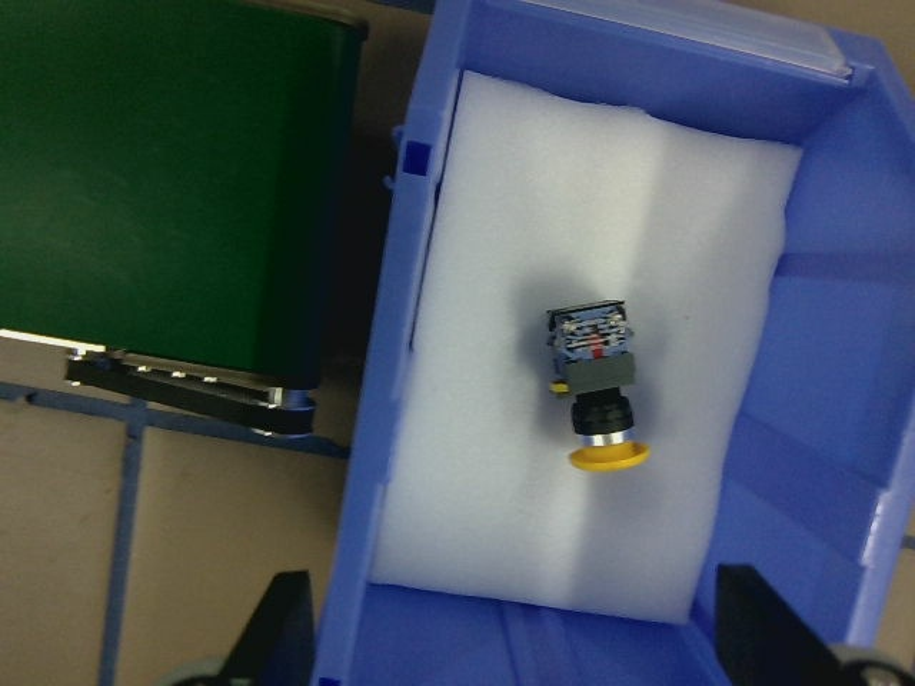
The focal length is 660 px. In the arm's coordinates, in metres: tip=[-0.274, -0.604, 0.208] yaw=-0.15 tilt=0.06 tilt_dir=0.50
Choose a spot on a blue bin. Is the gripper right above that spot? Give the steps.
Blue bin: at (818, 486)
Going straight down, the gripper lands at: (469, 435)
Gap right in the picture ≈ 0.143 m
Gap up in the picture ≈ -0.013 m
Picture right, in the arm's axes = (cos(yaw), sin(yaw)) = (cos(-0.15), sin(-0.15)) = (0.989, -0.149)
Picture up, in the arm's axes = (-sin(yaw), cos(yaw)) = (0.149, 0.989)
Move = gap right * picture right + gap up * picture up = 0.143 * (0.989, -0.149) + (-0.013) * (0.149, 0.989) = (0.139, -0.034) m
Target = tip + move = (-0.274, -0.604) + (0.139, -0.034) = (-0.135, -0.638) m
Distance to move = sqrt(0.139^2 + (-0.034)^2) = 0.143 m
Lined up (within 0.02 m)? 0.143 >= 0.02, so no
